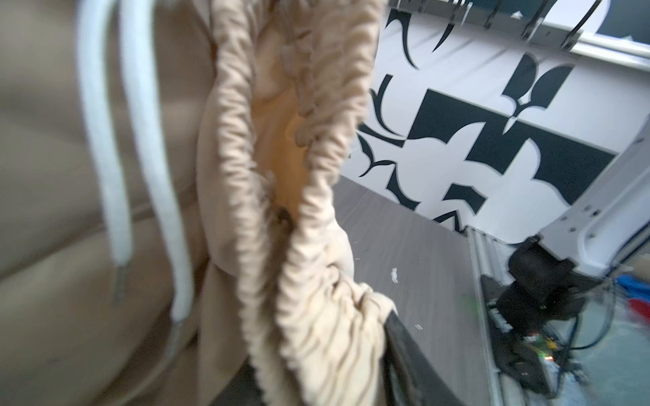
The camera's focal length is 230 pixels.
Looking at this photo, is the surface at x=396, y=131 farther from the camera than the surface at x=570, y=339?
A. No B. Yes

B.

How far apart are the surface at x=570, y=339 and the surface at x=397, y=278 in real space, point to point?
A. 132 millimetres B. 276 millimetres

B.

Would you say the surface at x=417, y=152 sits under 960 millimetres away from the camera?
A. No B. Yes

B.

If I'm looking through this camera, how far away is the surface at x=532, y=21?
A. 55 millimetres B. 112 millimetres C. 465 millimetres D. 228 millimetres

C.

